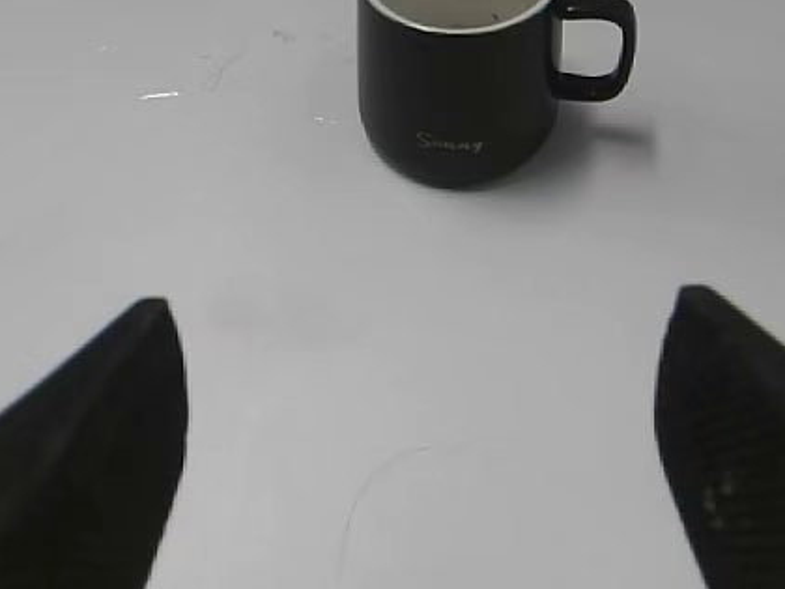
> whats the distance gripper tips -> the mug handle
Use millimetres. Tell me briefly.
Looks like 255 mm.
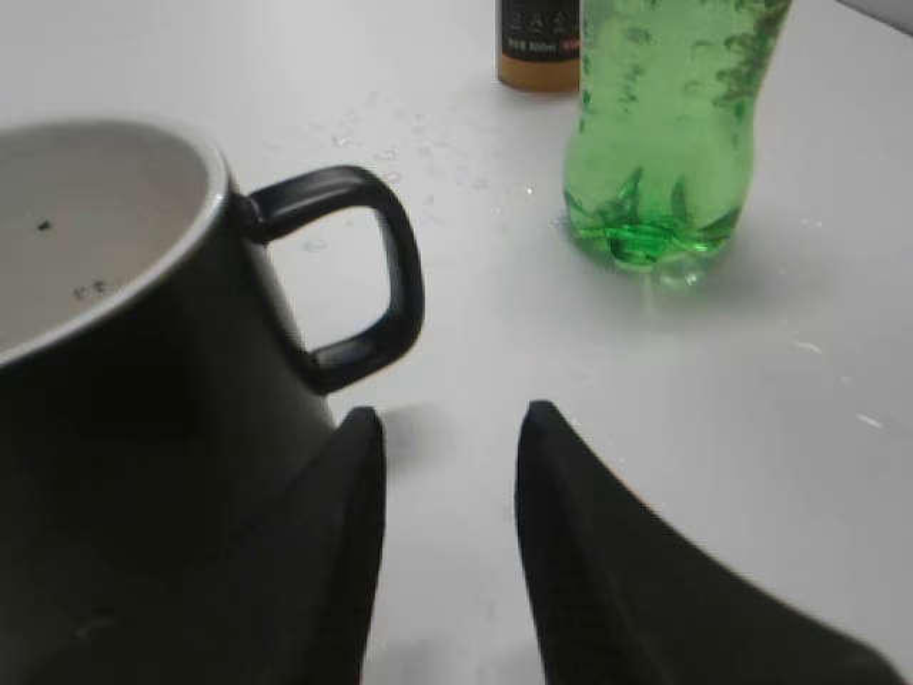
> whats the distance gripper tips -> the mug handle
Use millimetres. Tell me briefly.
Looks like 55 mm.
